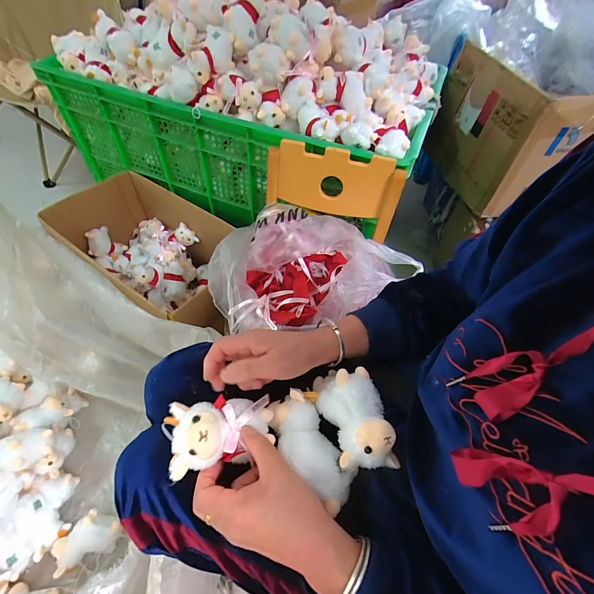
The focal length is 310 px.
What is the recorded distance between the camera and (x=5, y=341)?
27.81 inches

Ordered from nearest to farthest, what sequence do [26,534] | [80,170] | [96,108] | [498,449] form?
[498,449], [26,534], [96,108], [80,170]

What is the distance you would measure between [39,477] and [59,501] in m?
0.07

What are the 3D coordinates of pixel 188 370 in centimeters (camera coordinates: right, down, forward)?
(-14.3, 9.6, 40.9)

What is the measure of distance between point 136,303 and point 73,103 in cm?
62.1

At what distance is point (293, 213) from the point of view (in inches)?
27.51

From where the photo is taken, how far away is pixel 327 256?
692 millimetres

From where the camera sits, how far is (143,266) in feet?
2.84

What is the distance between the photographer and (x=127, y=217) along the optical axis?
101.2cm

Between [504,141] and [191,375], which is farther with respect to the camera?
[504,141]

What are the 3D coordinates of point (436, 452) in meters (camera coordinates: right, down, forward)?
(0.128, 0.142, 0.286)

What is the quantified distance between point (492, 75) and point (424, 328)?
78.2 cm

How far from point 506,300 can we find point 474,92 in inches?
33.58

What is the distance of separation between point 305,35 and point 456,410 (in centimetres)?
73.5

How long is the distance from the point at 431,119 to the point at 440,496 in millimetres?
821

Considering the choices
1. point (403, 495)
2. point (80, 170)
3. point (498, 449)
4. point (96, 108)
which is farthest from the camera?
point (80, 170)

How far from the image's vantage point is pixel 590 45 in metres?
0.83

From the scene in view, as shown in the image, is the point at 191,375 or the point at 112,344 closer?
the point at 191,375

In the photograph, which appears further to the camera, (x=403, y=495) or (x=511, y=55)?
(x=511, y=55)

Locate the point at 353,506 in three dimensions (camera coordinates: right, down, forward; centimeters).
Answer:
(5.9, 22.0, 32.8)

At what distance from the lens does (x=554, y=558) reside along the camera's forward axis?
17.5cm

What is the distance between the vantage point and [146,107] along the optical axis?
755 millimetres

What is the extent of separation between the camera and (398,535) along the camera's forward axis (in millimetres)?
297
